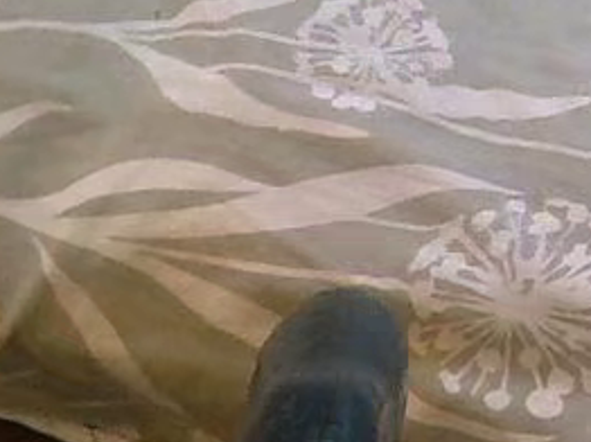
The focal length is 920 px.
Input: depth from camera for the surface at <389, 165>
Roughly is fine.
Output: about 12 in
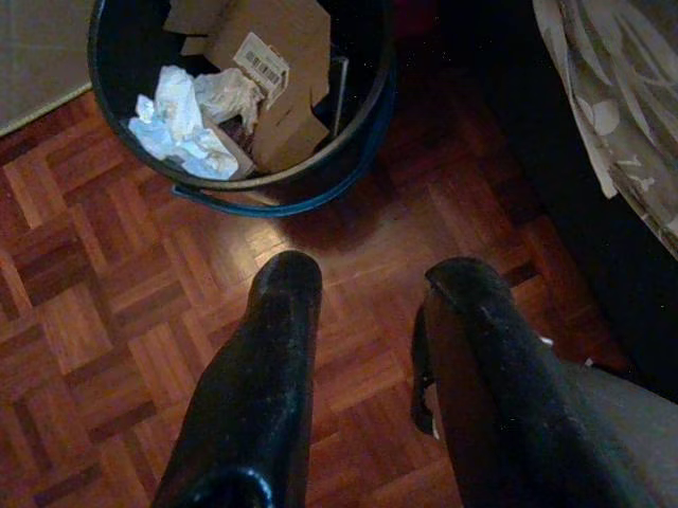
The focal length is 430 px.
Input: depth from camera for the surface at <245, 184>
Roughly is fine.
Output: about 15 in
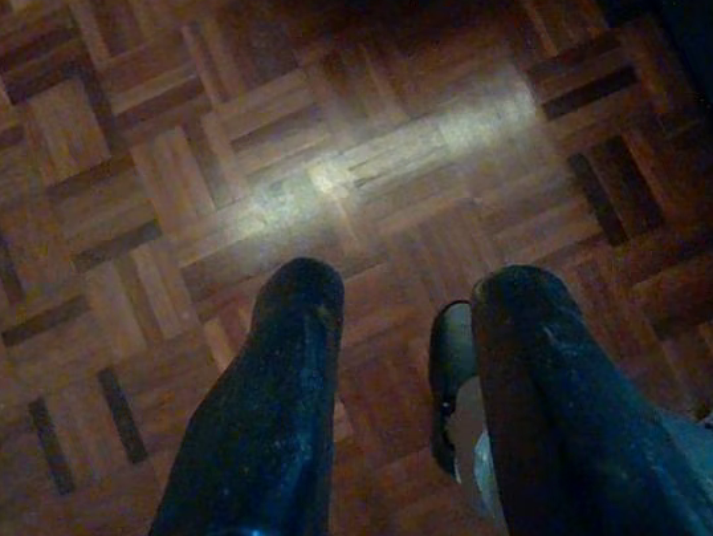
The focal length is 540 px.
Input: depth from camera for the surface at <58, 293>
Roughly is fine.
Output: about 26 in
